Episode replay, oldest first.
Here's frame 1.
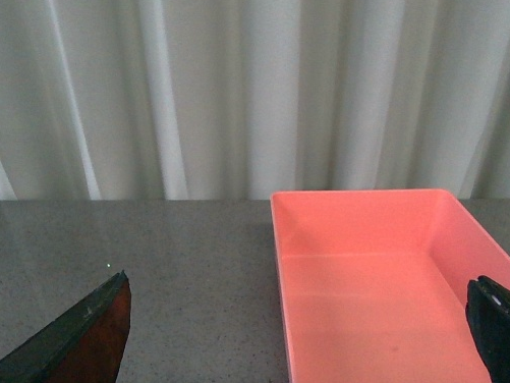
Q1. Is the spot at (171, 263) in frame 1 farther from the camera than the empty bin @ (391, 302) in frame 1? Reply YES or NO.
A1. YES

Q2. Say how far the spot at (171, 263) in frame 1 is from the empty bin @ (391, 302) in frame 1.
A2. 297 mm

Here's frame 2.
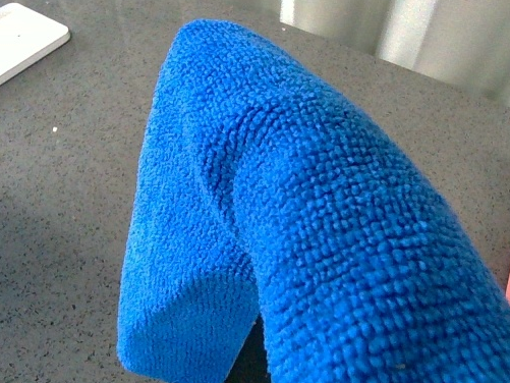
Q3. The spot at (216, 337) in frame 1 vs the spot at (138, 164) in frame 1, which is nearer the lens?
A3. The spot at (216, 337) in frame 1

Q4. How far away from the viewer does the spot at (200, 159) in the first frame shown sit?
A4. 703 mm

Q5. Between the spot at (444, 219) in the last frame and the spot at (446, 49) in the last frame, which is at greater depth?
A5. The spot at (446, 49) in the last frame

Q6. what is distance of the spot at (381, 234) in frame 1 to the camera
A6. 578 mm

